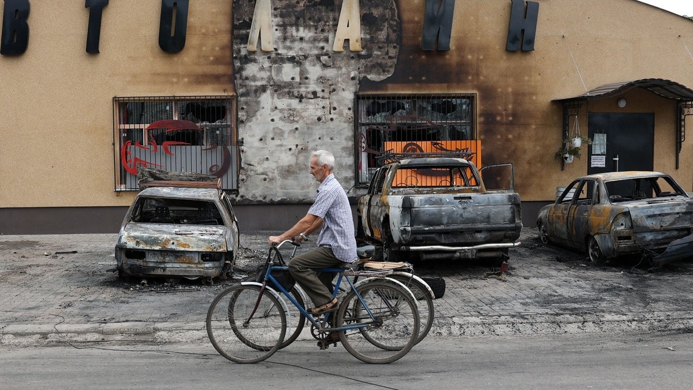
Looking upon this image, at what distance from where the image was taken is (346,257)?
5.48 m

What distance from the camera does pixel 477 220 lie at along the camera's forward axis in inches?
369

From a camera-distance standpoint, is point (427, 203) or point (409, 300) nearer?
point (409, 300)

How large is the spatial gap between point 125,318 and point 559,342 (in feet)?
15.2

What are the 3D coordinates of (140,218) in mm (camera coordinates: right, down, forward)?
(-3104, 357, 9570)

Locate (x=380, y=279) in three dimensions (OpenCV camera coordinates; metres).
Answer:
(0.30, 0.74, 5.55)

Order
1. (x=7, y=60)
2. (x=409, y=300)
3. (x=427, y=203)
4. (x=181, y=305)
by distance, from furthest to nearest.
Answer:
(x=7, y=60) > (x=427, y=203) > (x=181, y=305) > (x=409, y=300)

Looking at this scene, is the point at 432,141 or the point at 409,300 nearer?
the point at 409,300

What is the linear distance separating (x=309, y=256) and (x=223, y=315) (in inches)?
38.0

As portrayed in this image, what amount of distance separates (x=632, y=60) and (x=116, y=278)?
508 inches

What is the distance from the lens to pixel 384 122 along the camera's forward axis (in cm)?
1522

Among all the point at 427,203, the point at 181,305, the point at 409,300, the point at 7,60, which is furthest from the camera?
the point at 7,60

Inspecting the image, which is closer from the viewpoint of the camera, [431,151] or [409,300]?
[409,300]

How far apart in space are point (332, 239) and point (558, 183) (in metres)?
11.4

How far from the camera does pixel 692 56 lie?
15695 mm

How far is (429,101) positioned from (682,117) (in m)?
6.35

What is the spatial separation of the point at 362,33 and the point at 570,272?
7.95 m

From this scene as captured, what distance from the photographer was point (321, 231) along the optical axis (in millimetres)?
5680

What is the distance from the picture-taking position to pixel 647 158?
51.6ft

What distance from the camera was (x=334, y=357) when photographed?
18.9 feet

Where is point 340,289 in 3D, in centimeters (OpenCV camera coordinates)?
(-5, 83, 563)

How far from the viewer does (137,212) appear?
955 cm

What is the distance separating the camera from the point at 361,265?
565 cm
